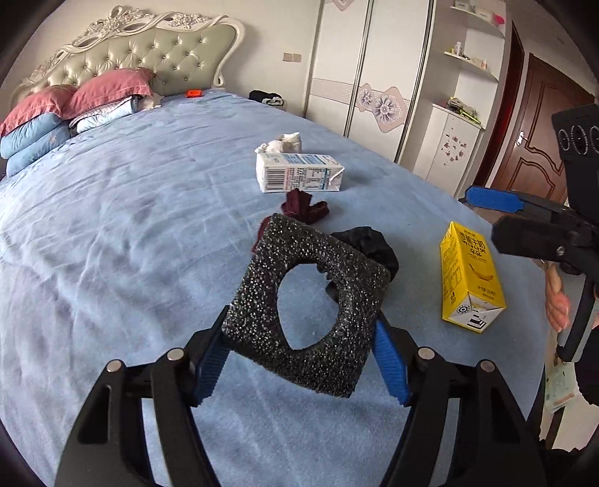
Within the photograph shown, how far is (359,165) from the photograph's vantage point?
423mm

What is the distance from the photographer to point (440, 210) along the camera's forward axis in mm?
332

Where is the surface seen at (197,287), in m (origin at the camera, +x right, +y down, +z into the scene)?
(-0.084, 0.029, 0.172)

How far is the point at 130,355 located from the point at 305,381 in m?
0.129

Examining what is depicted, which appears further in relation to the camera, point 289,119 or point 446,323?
point 289,119

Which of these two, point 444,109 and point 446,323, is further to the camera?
point 444,109

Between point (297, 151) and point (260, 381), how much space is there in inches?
14.65

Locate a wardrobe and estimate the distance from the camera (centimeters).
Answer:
(367, 75), 135.8 centimeters

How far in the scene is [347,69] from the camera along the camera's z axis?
1.458 metres

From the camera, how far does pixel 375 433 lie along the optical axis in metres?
0.103

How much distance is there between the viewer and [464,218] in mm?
329

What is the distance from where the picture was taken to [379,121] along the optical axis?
4.812ft

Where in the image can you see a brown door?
(532, 131)

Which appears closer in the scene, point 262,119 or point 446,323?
point 446,323

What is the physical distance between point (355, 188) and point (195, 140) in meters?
0.383

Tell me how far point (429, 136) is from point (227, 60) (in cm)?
167.9

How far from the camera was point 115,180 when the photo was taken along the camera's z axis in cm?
29.8

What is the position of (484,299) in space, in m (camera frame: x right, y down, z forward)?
(0.143, 0.037, 0.135)

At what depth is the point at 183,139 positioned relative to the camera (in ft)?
1.486
